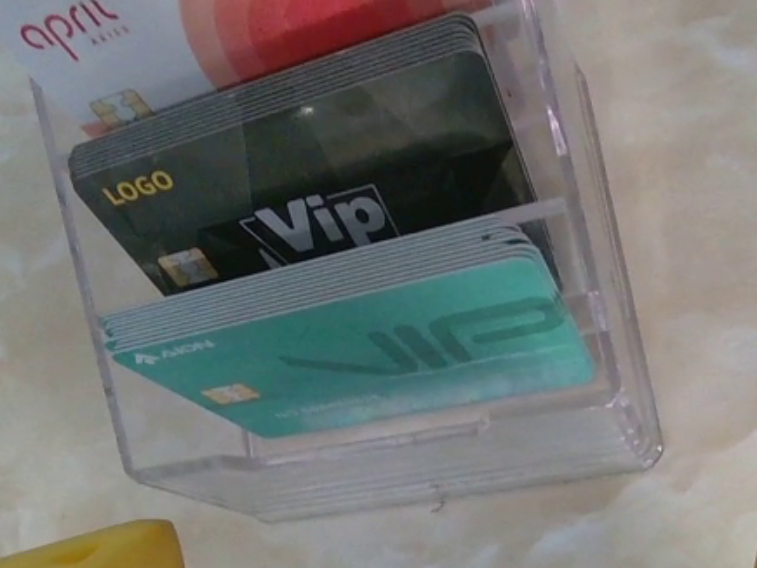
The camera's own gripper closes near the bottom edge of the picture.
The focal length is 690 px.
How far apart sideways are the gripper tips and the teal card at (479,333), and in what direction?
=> Right 0.2 centimeters.
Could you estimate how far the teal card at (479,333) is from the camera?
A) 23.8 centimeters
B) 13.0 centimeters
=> B)
